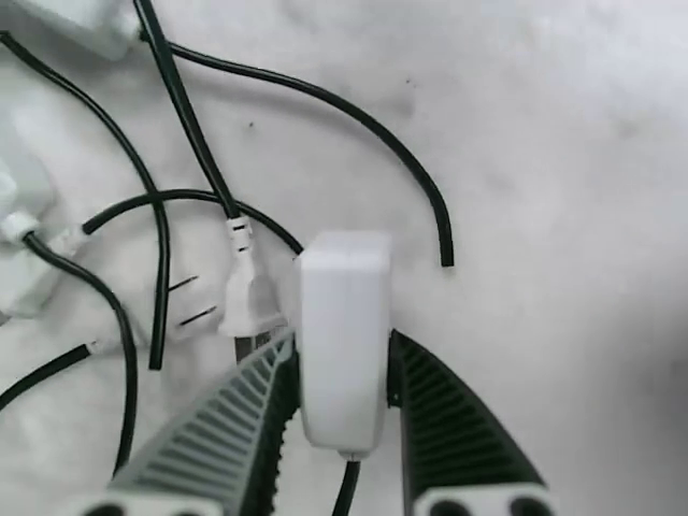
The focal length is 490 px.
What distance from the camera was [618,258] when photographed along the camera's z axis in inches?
5.75

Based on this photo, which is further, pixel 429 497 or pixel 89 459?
pixel 89 459

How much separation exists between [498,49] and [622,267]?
74 mm

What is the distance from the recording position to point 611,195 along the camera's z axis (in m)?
0.142

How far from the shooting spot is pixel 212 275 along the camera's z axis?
0.522ft

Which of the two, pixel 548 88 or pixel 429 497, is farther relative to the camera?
pixel 548 88

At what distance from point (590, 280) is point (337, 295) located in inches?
3.40

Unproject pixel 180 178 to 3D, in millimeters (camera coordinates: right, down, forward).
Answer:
(-48, -23, 152)

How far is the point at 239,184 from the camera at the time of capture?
15.1cm

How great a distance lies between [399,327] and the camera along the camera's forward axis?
0.158 m

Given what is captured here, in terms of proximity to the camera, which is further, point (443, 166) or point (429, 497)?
point (443, 166)

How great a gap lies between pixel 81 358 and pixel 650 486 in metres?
0.197

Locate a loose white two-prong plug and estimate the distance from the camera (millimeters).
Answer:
(251, 301), 151 millimeters

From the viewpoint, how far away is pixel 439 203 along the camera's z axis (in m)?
0.144

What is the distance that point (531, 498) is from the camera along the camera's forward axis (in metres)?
0.075

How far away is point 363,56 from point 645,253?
101 millimetres

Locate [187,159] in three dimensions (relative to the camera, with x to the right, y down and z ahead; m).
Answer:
(-0.045, -0.029, 0.151)

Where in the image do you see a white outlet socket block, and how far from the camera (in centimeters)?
(342, 313), 10.9 centimeters

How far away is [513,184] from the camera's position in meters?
0.144
